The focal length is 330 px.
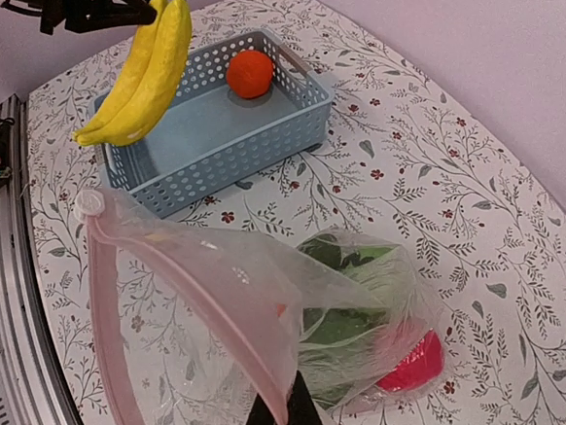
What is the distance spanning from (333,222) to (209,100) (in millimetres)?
282

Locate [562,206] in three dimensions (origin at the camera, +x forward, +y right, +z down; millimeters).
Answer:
(397, 444, -9)

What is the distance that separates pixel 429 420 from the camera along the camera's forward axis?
0.28m

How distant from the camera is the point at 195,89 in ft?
1.64

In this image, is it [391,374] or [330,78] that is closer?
[391,374]

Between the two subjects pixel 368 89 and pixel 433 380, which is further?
pixel 368 89

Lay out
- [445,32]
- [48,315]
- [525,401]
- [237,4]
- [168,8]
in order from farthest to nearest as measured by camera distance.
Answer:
1. [237,4]
2. [445,32]
3. [48,315]
4. [525,401]
5. [168,8]

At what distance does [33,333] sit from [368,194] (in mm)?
477

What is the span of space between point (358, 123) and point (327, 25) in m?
0.29

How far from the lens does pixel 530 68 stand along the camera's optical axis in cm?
34.9

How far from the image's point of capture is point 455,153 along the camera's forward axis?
1.440 feet

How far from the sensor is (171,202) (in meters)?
0.38

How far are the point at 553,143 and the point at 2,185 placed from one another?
3.015 feet

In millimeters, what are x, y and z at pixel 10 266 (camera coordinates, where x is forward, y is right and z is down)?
(374, -408, 82)

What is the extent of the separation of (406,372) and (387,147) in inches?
11.76

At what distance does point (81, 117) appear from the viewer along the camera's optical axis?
1.695 ft

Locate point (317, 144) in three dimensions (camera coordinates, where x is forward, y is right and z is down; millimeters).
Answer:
(453, 48, -94)

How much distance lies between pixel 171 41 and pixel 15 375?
17.64 inches

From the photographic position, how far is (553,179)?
0.40m

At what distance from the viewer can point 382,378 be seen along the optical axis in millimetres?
285

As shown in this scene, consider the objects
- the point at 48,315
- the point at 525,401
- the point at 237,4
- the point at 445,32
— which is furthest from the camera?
the point at 237,4

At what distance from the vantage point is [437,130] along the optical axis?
461 mm

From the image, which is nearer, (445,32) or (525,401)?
(525,401)
